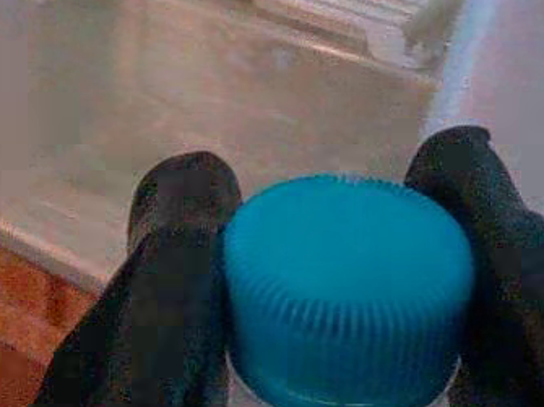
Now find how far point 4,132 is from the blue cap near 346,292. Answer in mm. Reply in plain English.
A string stretched from the blue cap near 346,292 to point 4,132 would measure 570 millimeters.

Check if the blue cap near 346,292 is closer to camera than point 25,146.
Yes.

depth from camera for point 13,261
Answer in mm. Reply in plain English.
Point 13,261 has a depth from the camera of 619 millimeters.

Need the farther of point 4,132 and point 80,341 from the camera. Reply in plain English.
Of point 4,132 and point 80,341, the camera is farther from point 4,132.

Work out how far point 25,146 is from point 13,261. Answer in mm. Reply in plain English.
The 3D distance between point 25,146 and point 13,261 comes to 108 millimeters.

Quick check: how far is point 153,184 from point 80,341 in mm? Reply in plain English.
Straight-line distance, point 153,184 to point 80,341: 32 millimeters.

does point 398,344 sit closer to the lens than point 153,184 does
Yes.

